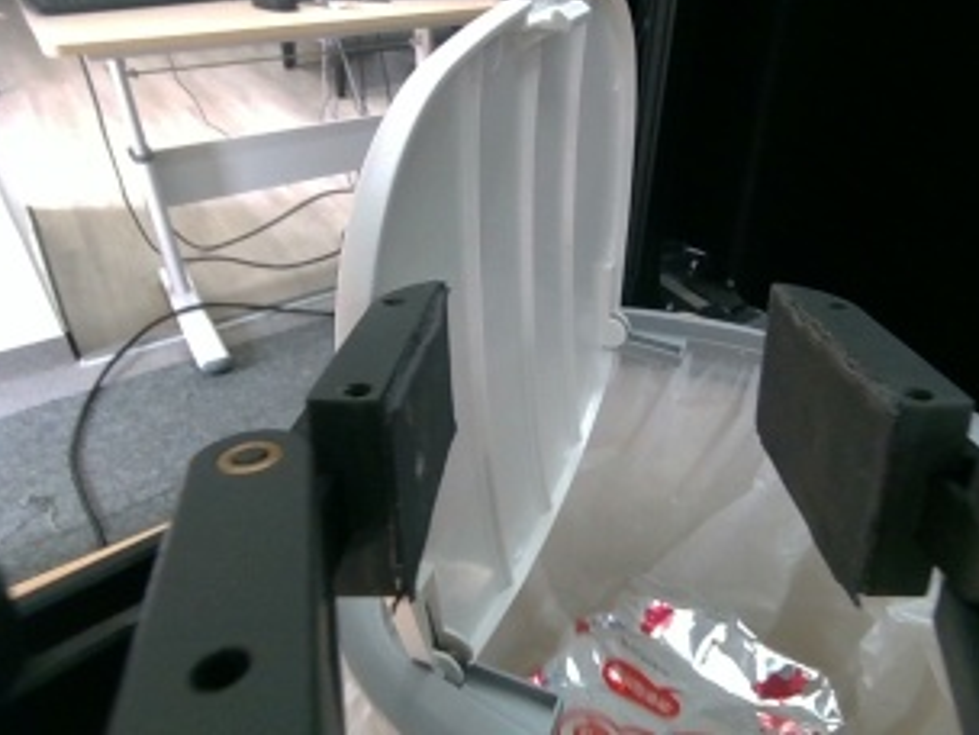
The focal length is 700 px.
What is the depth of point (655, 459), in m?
0.301
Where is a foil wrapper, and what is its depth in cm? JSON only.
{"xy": [661, 668], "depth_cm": 27.4}
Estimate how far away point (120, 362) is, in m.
1.632
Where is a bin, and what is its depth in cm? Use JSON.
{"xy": [613, 488], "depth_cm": 31.0}
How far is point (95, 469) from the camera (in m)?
1.360
